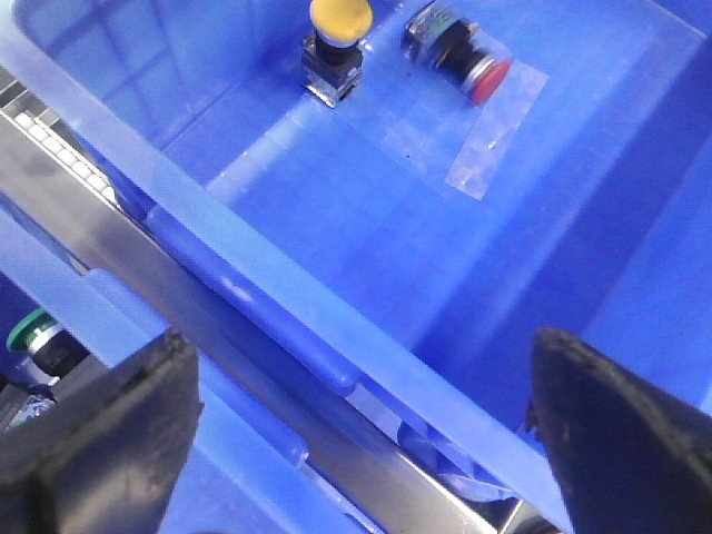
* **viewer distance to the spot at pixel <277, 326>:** 20 cm
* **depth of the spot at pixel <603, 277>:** 36 cm
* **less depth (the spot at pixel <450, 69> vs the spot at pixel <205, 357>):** The spot at pixel <205, 357>
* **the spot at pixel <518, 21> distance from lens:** 44 cm
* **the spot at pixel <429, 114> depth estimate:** 41 cm
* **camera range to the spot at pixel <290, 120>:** 40 cm
